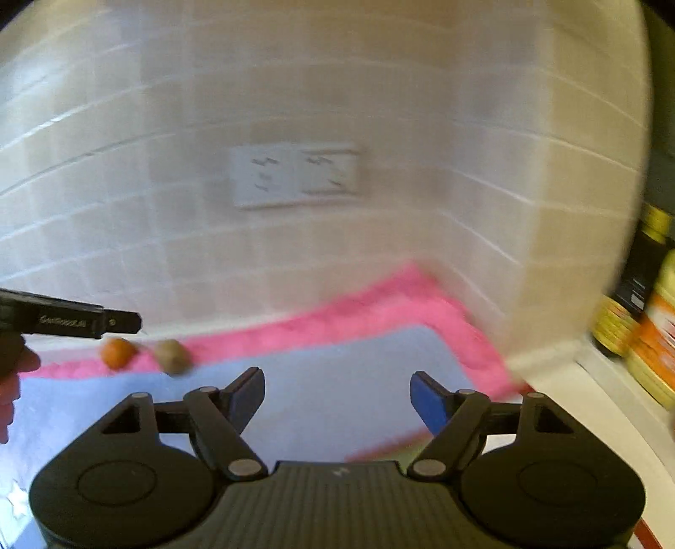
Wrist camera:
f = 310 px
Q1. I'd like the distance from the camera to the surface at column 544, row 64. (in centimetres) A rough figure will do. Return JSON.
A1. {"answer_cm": 20}

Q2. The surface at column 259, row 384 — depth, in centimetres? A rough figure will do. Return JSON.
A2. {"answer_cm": 12}

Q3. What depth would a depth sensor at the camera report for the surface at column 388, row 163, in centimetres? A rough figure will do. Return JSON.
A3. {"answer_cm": 41}

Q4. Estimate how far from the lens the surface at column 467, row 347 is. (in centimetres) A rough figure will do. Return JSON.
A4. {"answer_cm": 40}

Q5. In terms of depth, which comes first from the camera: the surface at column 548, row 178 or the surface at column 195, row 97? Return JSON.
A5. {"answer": "surface at column 548, row 178"}

